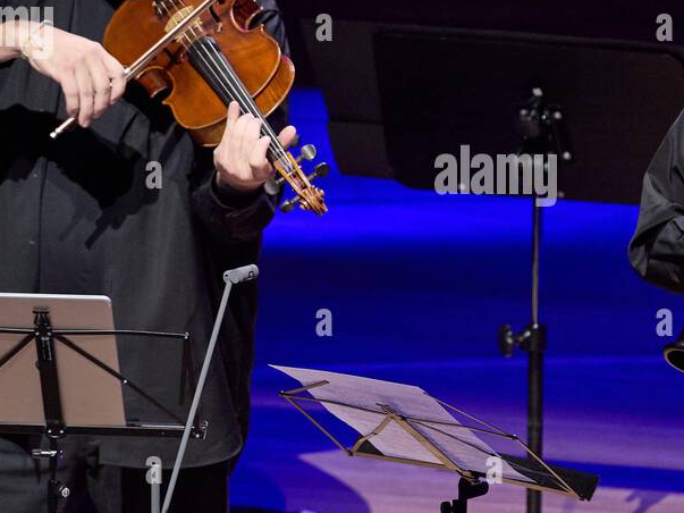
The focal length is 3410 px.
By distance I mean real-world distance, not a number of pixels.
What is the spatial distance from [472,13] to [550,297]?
90cm

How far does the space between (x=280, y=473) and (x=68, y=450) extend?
304 centimetres

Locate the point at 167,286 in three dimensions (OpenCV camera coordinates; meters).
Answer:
(-0.25, 0.04, 4.93)

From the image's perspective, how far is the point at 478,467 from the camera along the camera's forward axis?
441 cm

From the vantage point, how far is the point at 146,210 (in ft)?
16.3

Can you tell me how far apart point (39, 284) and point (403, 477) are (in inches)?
119

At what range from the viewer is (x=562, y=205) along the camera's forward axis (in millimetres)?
11002

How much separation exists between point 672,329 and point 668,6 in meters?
1.63

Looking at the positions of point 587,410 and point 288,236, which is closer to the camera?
point 587,410

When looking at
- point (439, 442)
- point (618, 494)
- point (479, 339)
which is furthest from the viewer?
point (479, 339)

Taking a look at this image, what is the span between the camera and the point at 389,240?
419 inches

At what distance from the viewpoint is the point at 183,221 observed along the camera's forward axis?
195 inches

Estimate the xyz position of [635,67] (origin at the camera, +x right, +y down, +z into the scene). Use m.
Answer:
(0.52, -0.33, 6.02)

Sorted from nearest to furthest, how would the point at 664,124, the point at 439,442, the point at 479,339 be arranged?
the point at 439,442, the point at 664,124, the point at 479,339

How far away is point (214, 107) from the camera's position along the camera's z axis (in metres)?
4.98

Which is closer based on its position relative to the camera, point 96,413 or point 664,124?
point 96,413

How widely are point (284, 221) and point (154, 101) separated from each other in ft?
18.9

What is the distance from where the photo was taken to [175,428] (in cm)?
453

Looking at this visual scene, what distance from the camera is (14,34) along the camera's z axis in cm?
480

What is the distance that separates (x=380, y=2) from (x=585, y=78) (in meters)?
4.17

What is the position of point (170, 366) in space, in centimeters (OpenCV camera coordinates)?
(-24, 16, 487)

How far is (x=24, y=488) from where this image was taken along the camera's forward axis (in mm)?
4950

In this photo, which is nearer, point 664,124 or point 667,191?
point 667,191
